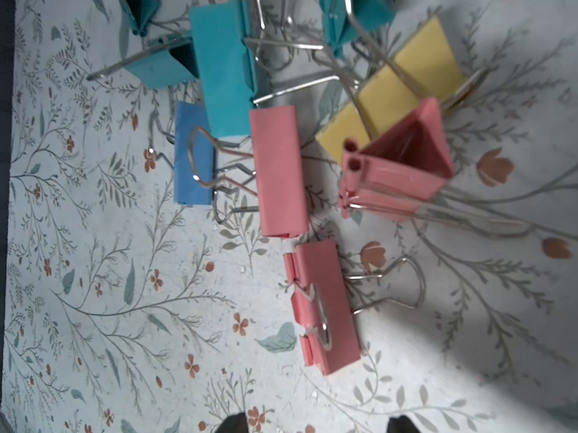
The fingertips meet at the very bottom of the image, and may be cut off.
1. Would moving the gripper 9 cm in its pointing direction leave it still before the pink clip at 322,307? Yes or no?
No
